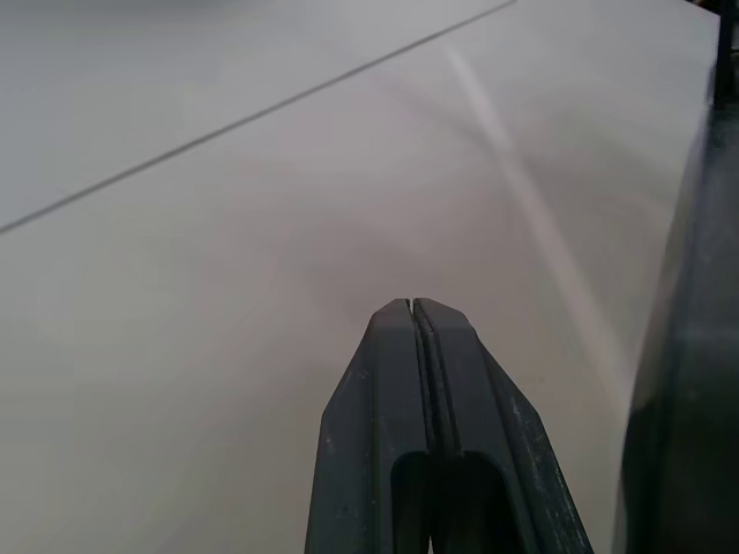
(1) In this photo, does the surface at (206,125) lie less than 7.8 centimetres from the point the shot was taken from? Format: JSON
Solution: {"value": false}
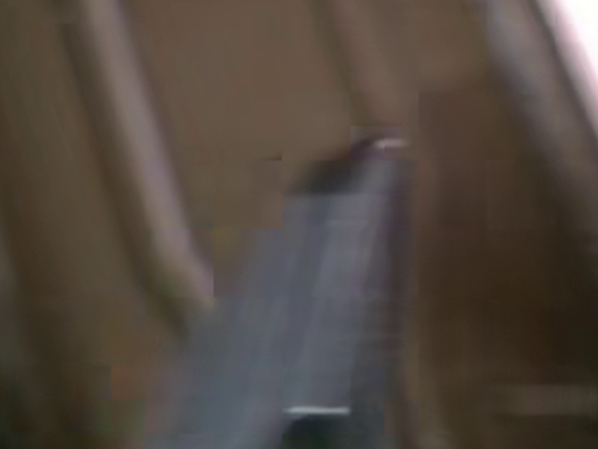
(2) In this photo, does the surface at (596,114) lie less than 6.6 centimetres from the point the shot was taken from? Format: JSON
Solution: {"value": false}
